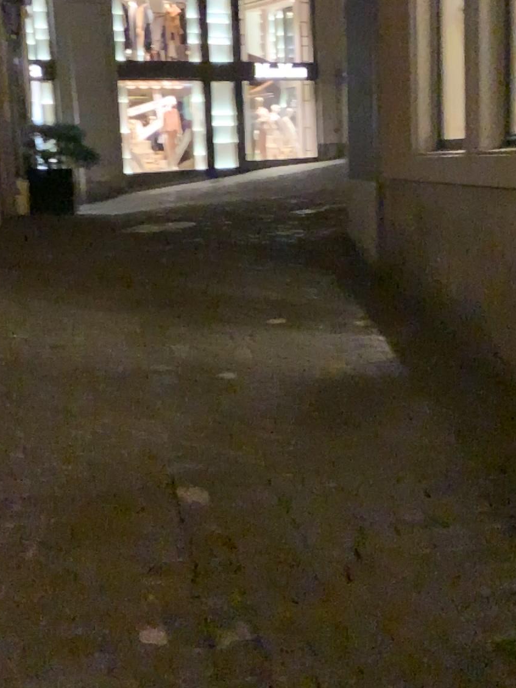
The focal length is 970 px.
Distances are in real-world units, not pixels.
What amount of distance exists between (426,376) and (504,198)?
32.1 inches

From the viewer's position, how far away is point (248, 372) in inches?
171

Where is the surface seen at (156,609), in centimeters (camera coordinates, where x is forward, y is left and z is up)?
(255, 26, -68)

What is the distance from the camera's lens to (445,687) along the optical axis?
2189 mm

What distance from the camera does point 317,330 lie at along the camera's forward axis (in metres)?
4.91

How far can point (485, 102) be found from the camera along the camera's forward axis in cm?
440

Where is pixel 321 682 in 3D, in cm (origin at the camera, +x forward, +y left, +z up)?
(224, -14, -76)

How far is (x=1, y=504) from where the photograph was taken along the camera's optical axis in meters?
3.13

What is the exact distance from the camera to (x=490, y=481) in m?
3.15

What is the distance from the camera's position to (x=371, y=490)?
10.3 feet

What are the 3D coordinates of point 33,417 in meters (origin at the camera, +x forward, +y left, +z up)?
(3.86, 0.89, -0.29)

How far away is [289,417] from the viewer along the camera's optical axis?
3.81m

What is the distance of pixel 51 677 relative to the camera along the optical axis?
227 centimetres
